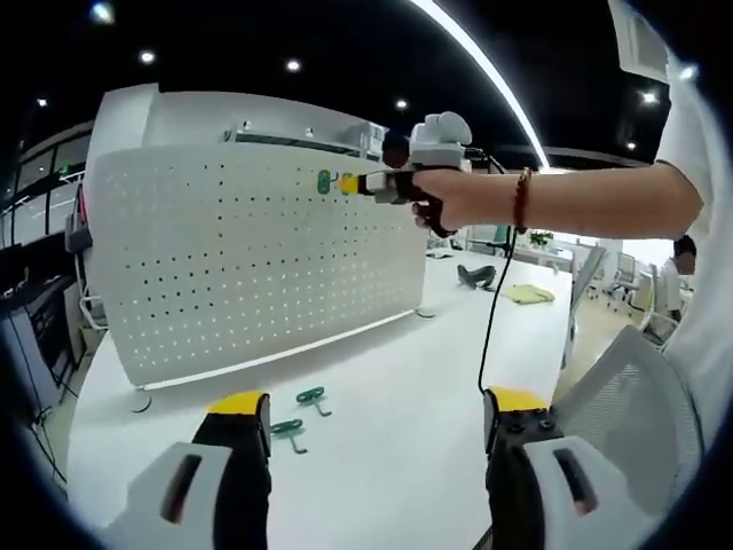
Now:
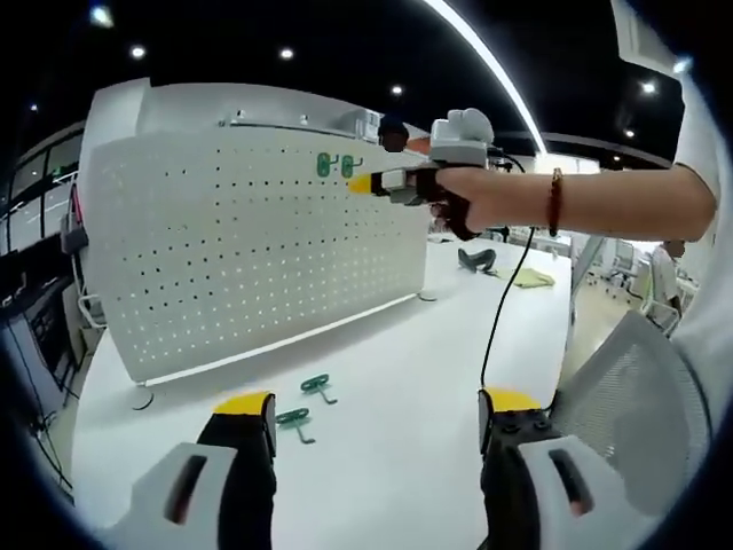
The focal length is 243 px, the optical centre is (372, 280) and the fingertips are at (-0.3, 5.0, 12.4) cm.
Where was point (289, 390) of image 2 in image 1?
[284, 401]
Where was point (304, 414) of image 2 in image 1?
[298, 424]
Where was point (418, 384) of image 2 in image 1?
[413, 399]
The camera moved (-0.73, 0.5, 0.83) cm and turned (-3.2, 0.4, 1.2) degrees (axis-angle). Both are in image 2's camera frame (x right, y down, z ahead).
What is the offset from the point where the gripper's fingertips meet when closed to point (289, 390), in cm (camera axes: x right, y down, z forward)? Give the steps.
Match in image 1: (284, 401)
Lens distortion: too large to triangulate
Depth by eye ≈ 30.7 cm
Right of the camera ≈ -11.9 cm
Down from the camera ≈ 15.6 cm
Offset = (right, down, depth) - fingertips = (-11.9, 15.6, 30.7) - (-0.3, 5.0, 12.4) = (-11.6, 10.6, 18.3) cm
Would the fingertips close on that exact spot? no
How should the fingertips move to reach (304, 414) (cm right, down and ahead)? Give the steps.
Match in image 1: (298, 424)
Lens distortion: too large to triangulate
Depth by eye ≈ 25.7 cm
Right of the camera ≈ -8.4 cm
Down from the camera ≈ 16.3 cm
Offset = (right, down, depth) - fingertips = (-8.4, 16.3, 25.7) - (-0.3, 5.0, 12.4) = (-8.1, 11.3, 13.3) cm
Would the fingertips close on that exact spot? no
